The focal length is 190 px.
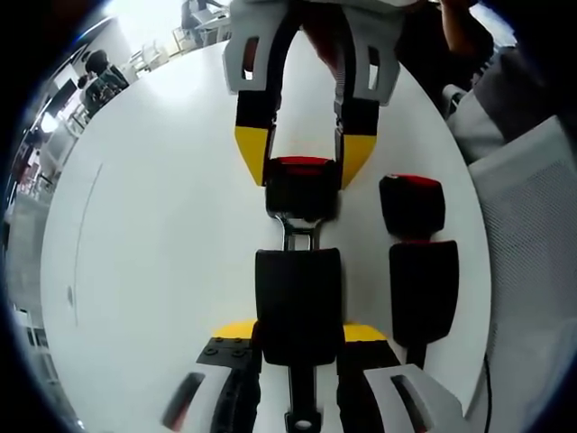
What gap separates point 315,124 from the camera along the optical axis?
6.74 inches

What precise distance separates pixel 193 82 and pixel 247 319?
0.357m

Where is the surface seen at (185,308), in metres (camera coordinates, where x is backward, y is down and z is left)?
(-0.127, 0.065, 0.092)

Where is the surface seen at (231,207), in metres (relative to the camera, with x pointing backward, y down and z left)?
(-0.148, -0.018, 0.054)

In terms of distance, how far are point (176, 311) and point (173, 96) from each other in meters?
0.316

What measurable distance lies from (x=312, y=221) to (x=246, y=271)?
6.1 cm

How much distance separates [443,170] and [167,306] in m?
0.303

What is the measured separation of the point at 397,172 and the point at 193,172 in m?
0.194

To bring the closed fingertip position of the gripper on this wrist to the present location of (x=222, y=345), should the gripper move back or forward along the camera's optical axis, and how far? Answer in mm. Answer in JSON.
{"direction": "back", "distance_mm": 46}

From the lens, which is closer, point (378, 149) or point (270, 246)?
point (270, 246)

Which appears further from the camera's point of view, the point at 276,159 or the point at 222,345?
the point at 276,159

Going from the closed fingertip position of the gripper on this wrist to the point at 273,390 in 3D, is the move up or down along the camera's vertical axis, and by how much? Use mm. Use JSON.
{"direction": "down", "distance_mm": 66}

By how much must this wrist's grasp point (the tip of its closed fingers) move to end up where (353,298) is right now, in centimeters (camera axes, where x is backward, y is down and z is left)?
(-1.2, -0.9, -3.7)

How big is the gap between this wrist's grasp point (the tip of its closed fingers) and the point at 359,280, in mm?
49

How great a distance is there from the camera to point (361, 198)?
14.8 cm

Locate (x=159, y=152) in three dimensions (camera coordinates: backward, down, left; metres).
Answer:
(-0.172, -0.094, 0.167)

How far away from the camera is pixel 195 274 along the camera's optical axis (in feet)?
0.441

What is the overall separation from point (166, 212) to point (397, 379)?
0.667 ft

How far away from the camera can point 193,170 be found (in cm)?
16.0

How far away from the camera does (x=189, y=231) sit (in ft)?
0.473

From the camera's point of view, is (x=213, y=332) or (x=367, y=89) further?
(x=213, y=332)

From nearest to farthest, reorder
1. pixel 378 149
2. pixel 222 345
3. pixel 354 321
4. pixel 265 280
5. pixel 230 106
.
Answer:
pixel 222 345, pixel 265 280, pixel 354 321, pixel 378 149, pixel 230 106

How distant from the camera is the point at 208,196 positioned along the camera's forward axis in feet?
0.499

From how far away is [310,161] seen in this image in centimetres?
12.7

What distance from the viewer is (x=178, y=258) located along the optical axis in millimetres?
138

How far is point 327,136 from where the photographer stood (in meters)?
0.166

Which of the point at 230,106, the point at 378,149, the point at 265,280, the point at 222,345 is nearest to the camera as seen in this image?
the point at 222,345
